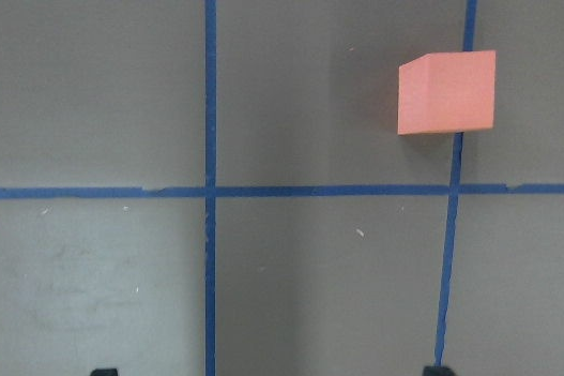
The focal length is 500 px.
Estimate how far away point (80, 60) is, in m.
0.44
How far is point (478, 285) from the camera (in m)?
0.51
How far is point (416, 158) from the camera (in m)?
0.48
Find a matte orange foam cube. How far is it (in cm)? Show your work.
Position in the image: (446, 88)
Edges: (445, 52), (448, 131)
Apparent span = sqrt((448 - 445)^2 + (131 - 52)^2) = 79 px
Real span ≈ 6.3 cm
Distance = focal length * real span / apparent span = 500 * 6.3 / 79 = 39.9 cm
